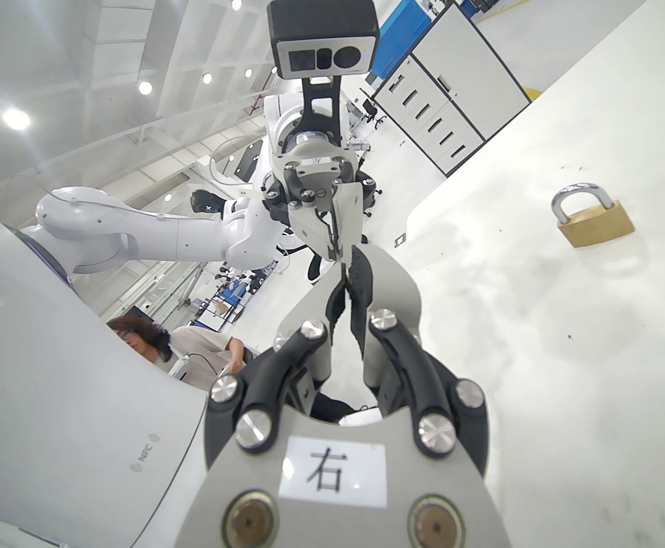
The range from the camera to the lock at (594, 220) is 7.4 inches.
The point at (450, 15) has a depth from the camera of 55.9 inches.
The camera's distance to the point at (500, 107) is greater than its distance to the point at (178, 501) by 57.2 inches.
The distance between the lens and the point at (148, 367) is 13.3 inches.
